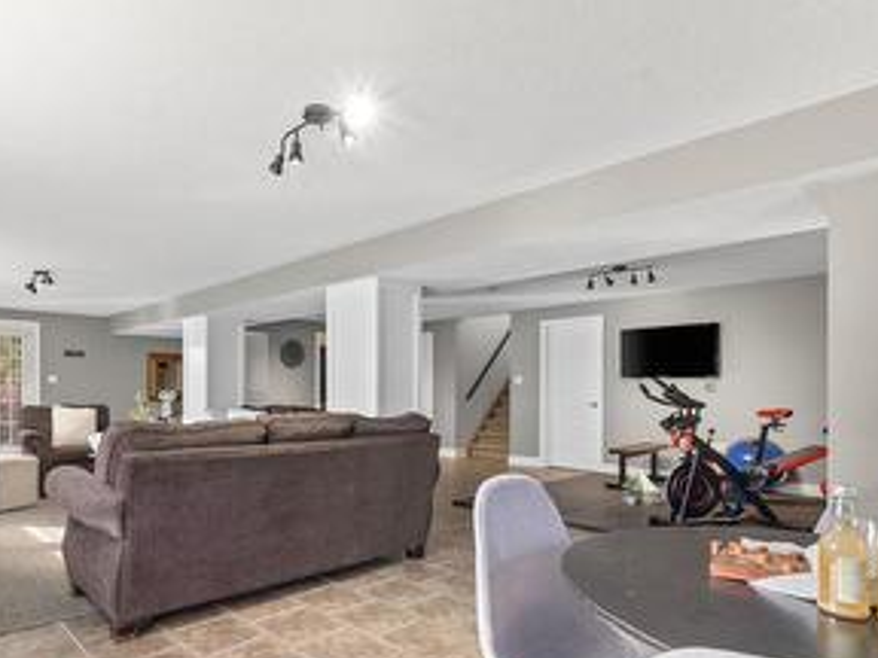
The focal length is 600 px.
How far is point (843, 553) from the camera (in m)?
1.034
